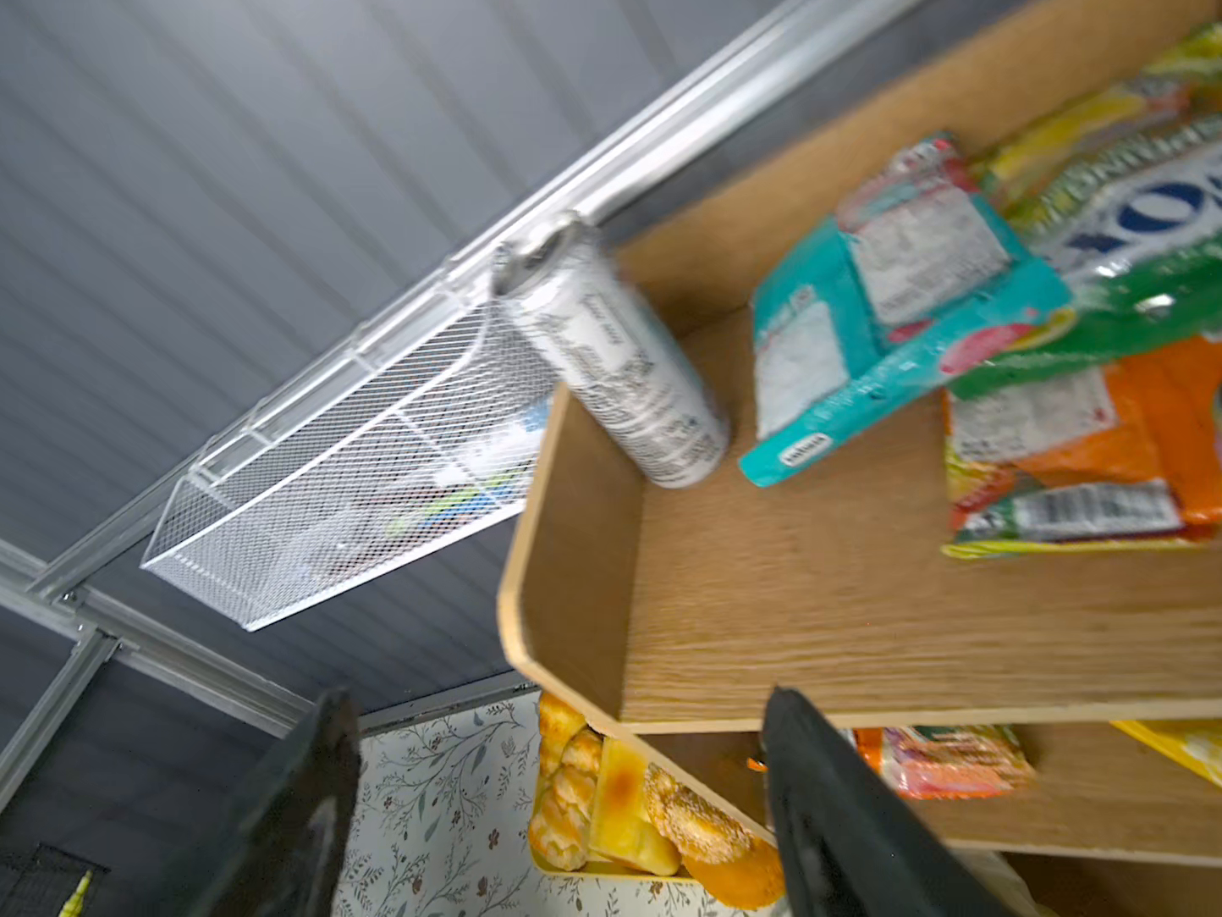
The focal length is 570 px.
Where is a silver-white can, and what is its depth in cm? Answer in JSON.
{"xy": [586, 318], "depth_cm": 25.5}
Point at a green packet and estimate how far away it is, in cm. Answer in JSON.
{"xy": [1206, 191], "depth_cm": 18.6}
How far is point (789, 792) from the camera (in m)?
0.07
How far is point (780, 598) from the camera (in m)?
0.24
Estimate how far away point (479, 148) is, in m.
0.36
